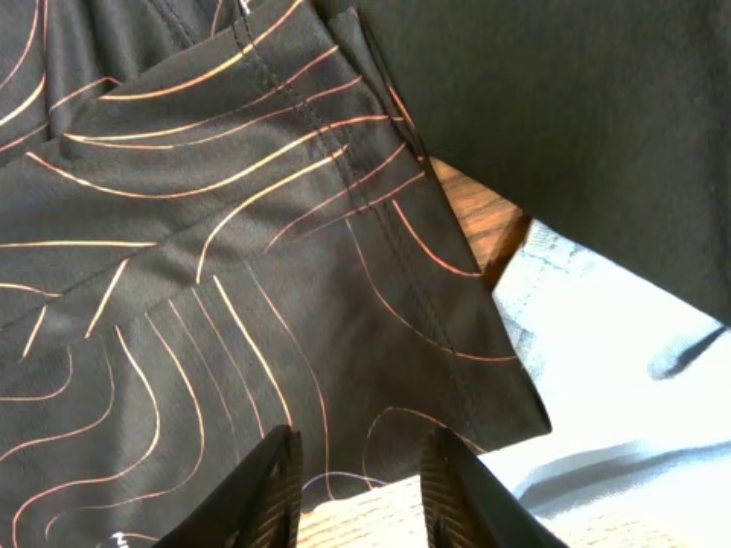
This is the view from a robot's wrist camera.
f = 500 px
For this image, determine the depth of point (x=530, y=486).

I'd say 16.0 cm.

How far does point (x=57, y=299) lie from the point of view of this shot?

Depth: 15.7 cm.

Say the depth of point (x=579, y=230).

12.9 cm from the camera.

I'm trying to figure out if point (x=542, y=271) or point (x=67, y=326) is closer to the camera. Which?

Point (x=542, y=271) is in front.

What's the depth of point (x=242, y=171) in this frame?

It's roughly 14.0 cm from the lens.

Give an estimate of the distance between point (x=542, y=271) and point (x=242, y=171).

8.8 cm

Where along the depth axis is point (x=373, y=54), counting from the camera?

That's 12.7 cm.

